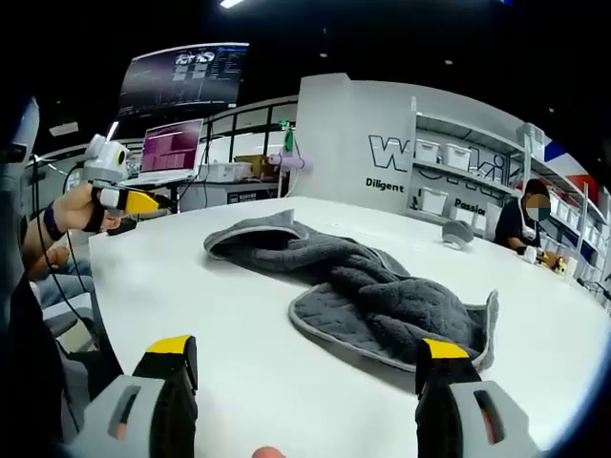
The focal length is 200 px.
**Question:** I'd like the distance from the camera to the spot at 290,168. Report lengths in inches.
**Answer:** The camera is 96.7 inches from the spot at 290,168.

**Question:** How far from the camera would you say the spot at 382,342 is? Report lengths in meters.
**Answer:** It's 0.158 meters away.

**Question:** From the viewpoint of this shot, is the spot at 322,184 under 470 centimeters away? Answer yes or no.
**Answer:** yes

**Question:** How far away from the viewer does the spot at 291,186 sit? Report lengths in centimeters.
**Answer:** That's 289.9 centimeters.

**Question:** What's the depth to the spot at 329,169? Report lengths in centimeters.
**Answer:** I'd say 264.4 centimeters.

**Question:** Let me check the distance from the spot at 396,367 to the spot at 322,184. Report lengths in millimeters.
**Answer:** Just about 2797 millimeters.

